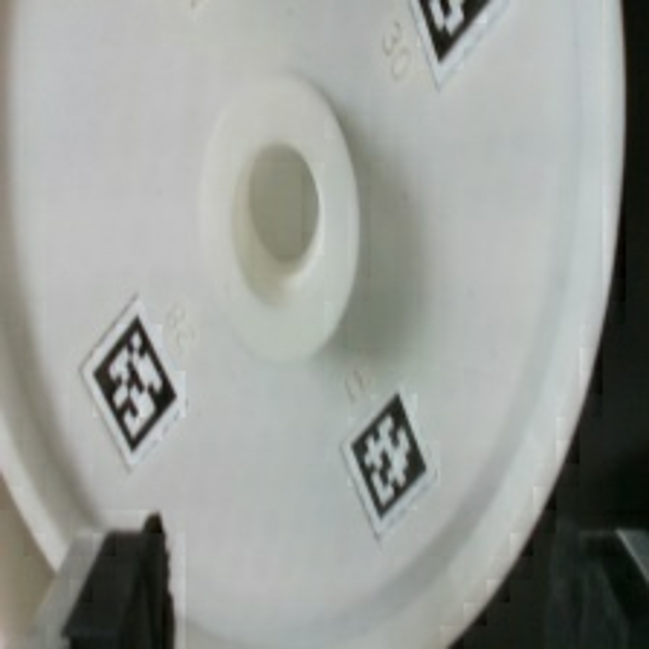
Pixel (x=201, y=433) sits 157 mm from the camera.
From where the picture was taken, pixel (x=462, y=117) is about 145 mm away.
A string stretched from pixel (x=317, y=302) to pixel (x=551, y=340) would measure 82 mm.
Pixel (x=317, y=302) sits 136 mm from the camera.
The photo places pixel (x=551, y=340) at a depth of 156 mm.
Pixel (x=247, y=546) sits 165 mm from the camera.
